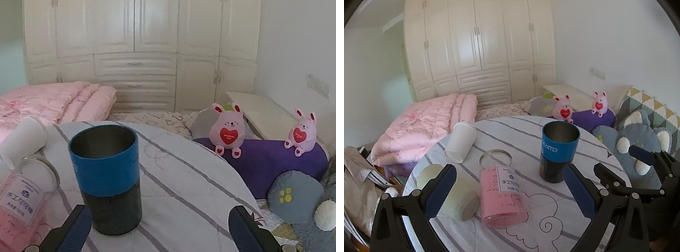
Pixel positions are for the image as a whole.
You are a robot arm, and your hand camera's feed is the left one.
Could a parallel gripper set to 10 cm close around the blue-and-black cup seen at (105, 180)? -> yes
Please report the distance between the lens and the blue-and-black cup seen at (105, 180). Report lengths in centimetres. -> about 17.3 cm
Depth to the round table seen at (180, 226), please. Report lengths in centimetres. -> about 22.9 cm
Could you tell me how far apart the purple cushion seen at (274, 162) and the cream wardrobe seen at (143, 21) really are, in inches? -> about 64.5 in
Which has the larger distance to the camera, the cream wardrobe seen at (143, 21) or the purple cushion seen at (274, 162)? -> the cream wardrobe
